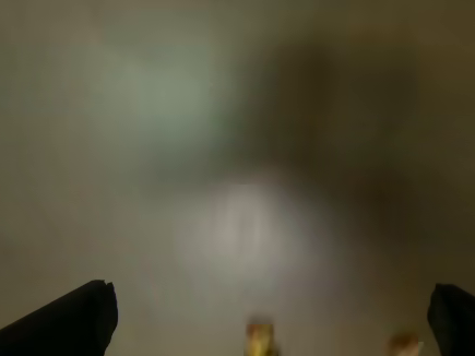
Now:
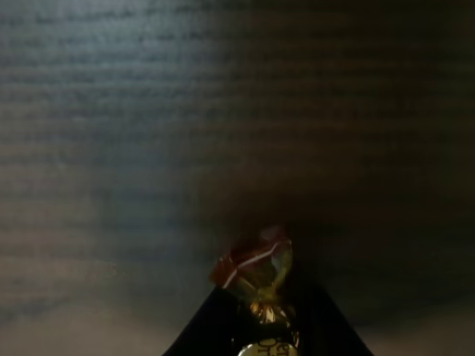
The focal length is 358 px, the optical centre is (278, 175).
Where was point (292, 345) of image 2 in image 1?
moved
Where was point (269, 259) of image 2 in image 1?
moved
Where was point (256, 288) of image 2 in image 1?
moved
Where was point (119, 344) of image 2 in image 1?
out of view
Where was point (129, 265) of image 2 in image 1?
out of view
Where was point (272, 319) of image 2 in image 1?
out of view
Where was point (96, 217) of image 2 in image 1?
out of view
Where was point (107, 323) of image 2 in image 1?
out of view
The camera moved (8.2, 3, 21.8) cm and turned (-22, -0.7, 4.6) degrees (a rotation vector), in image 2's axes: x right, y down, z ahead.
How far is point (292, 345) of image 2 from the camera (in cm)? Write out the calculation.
Match in image 1: it moved, so can't triangulate
Estimated depth ≈ 7.5 cm
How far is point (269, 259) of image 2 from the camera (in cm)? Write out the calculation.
Match in image 1: it moved, so can't triangulate
Estimated depth ≈ 7.3 cm
